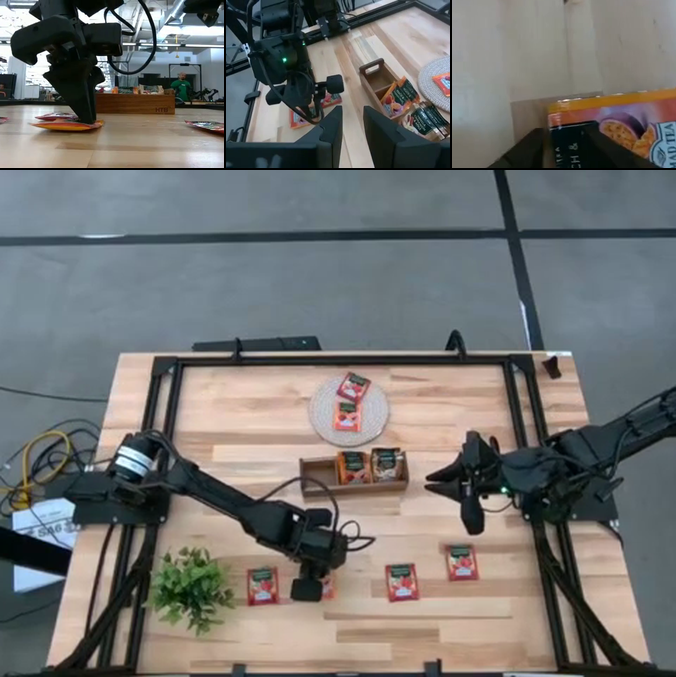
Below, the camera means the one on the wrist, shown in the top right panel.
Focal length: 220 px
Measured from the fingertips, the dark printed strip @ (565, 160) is 1.9cm away.
